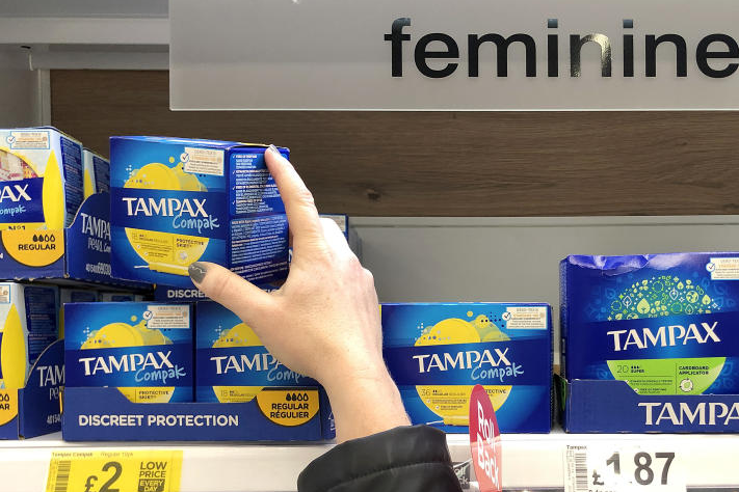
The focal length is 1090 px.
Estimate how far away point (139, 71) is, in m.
1.02
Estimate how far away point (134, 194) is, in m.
0.72
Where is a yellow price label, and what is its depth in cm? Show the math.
Pixel: (112, 480)
Opposite edges: (46, 484), (179, 475)
Size in pixels = √((179 - 46)² + (484 - 475)²) = 133 px
Actual size ≈ 8.8 cm
Distance from the camera = focal length · actual size / size in pixels = 1090 · 8.8 / 133 = 72.1 cm
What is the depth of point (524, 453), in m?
0.72
